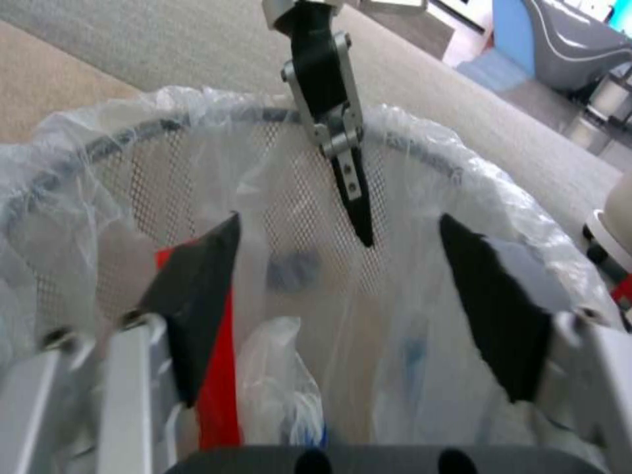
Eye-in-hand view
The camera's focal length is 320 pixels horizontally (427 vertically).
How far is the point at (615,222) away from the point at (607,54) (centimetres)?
My estimate is 373.0 cm.
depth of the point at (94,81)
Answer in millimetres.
The depth is 705 mm.
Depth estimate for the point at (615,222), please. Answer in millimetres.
Around 1344 mm.
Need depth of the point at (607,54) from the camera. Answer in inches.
About 151.6 in.
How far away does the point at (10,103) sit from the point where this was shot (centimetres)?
57.6 cm, roughly.
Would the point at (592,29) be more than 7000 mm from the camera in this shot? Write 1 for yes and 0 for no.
0
